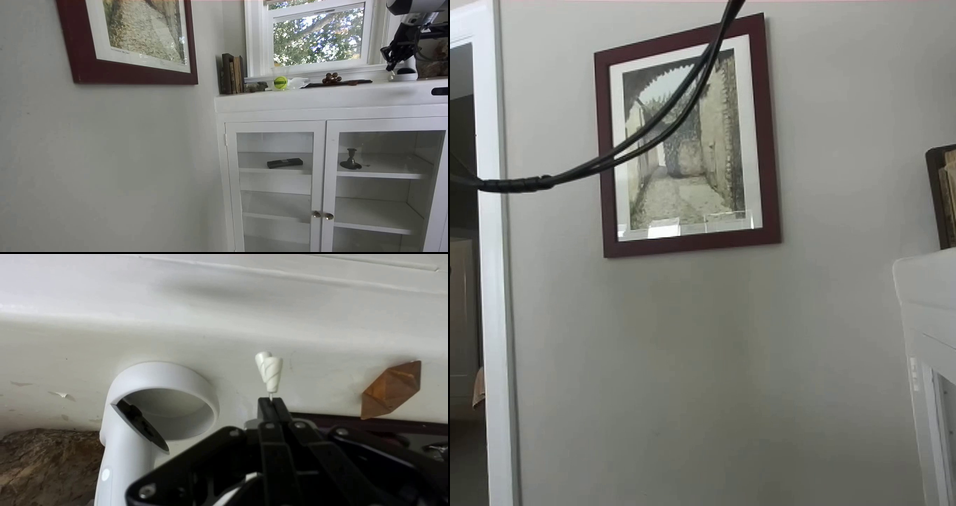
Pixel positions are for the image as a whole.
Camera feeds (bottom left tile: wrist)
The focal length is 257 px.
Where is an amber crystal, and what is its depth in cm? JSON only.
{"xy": [389, 390], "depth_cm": 21.7}
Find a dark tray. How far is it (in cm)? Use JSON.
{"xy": [325, 419], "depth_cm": 27.0}
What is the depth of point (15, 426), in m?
0.271
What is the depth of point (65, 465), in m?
0.255
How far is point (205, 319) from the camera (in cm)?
18.5
